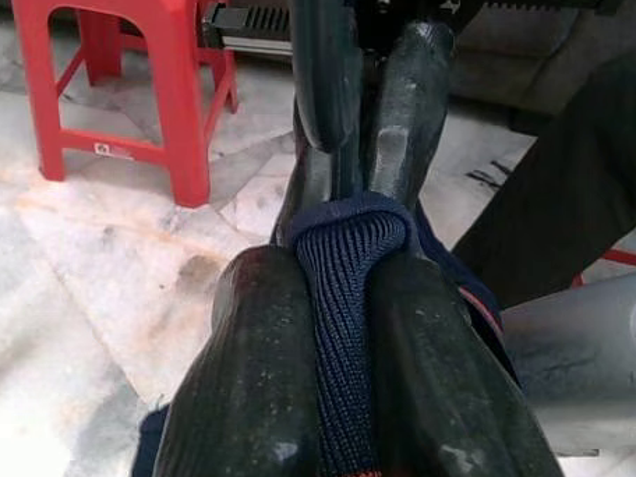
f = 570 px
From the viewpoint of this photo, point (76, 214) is 106.6 cm away.
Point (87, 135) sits 102.2 cm from the camera.
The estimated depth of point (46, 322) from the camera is 93.1 cm.
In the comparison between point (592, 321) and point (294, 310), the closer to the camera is point (294, 310).
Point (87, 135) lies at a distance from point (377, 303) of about 106.0 cm.
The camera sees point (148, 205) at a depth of 110.5 cm.
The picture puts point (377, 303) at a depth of 7.5 cm.
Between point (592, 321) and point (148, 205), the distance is 94.0 cm.
